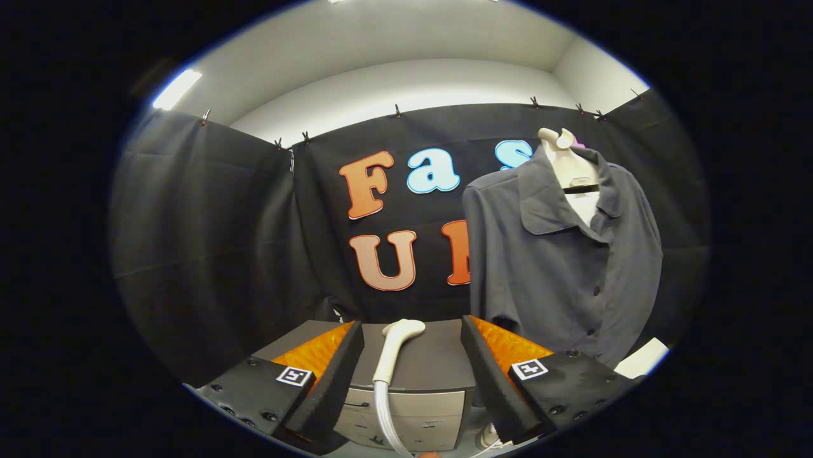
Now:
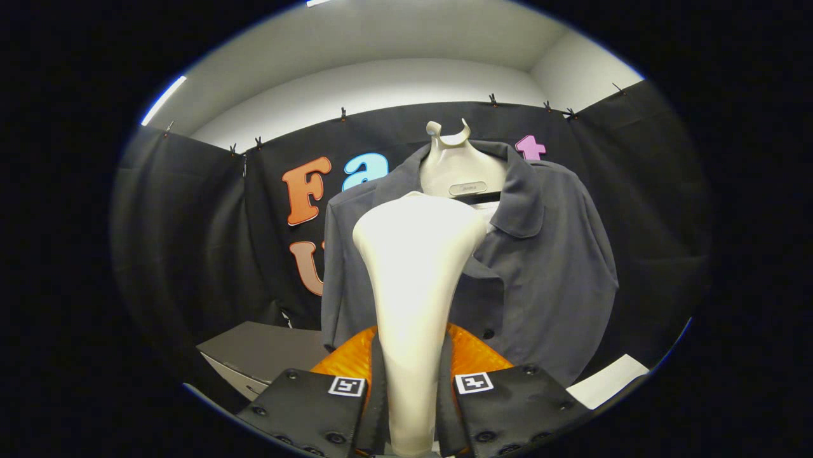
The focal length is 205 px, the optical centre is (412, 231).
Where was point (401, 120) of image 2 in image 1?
[456, 118]
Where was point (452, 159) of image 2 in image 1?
[563, 159]
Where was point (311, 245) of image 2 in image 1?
[375, 239]
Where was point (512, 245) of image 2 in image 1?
[609, 222]
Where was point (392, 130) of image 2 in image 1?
[449, 127]
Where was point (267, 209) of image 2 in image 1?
[321, 204]
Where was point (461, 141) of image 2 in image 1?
[568, 146]
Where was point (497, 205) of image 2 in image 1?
[597, 194]
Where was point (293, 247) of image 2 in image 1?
[354, 242]
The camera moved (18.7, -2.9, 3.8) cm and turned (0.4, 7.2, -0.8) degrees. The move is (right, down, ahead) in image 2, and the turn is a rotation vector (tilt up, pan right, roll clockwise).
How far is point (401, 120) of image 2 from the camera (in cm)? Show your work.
In image 1: (456, 118)
Lens distortion: too large to triangulate
Depth by eye ≈ 86.0 cm
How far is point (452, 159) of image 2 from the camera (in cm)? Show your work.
In image 1: (563, 159)
Lens distortion: too large to triangulate
Depth by eye ≈ 26.3 cm
